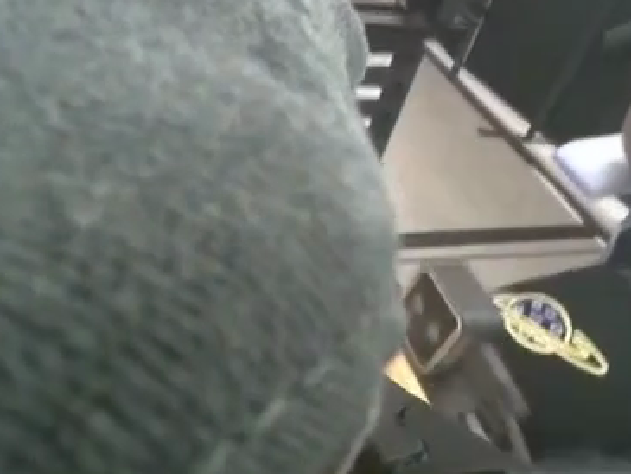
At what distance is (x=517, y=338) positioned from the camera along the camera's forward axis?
0.723 meters

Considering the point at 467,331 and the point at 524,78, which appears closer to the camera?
the point at 467,331

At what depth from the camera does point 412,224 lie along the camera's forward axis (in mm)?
1818

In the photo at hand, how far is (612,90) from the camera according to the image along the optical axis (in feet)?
6.885

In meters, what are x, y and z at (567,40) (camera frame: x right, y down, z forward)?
(0.934, -0.733, 2.248)

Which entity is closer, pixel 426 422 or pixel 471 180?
pixel 426 422

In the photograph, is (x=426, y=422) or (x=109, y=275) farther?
(x=426, y=422)

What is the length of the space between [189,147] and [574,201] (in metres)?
2.271

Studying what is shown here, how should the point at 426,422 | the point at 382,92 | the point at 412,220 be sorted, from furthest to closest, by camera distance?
the point at 412,220 → the point at 382,92 → the point at 426,422

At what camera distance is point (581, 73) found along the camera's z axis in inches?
86.89

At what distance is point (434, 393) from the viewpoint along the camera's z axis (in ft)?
0.992

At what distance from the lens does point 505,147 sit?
7.700 ft

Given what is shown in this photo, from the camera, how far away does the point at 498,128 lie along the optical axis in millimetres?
2468

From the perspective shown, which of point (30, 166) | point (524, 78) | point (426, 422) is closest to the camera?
point (30, 166)

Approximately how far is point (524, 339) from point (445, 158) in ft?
5.041

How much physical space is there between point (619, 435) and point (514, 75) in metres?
2.058

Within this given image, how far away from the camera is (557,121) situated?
2.323 metres

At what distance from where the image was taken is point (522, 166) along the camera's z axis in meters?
2.263

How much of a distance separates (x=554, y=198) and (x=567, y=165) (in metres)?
1.428

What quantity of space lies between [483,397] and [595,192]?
0.581 meters

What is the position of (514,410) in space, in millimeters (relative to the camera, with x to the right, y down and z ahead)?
(92, 81, 271)

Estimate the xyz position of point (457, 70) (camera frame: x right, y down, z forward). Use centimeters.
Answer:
(65.7, -78.7, 277.5)

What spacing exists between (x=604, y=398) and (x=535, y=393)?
0.079m
